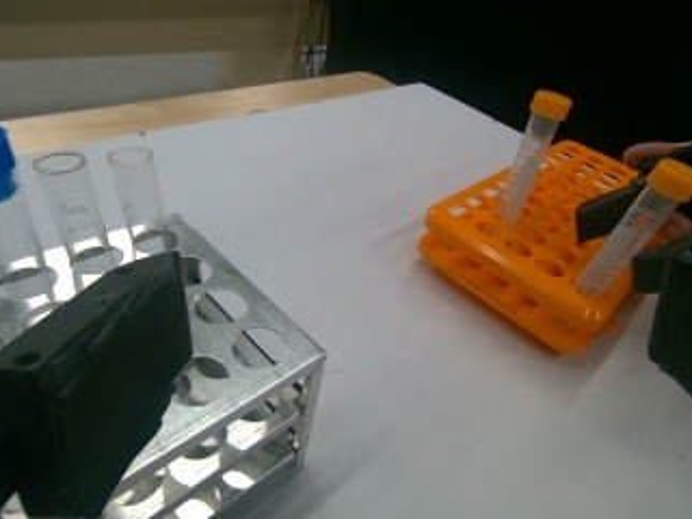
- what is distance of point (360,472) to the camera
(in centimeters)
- It's roughly 21.1 centimeters from the lens.
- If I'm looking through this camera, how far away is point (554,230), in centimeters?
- 31.6 centimeters.
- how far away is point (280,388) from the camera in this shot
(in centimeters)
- Around 15.7 centimeters.
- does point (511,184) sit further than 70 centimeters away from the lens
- No.
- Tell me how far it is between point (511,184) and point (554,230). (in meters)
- It's about 0.053 meters.
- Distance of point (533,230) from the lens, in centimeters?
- The depth is 30.5 centimeters.
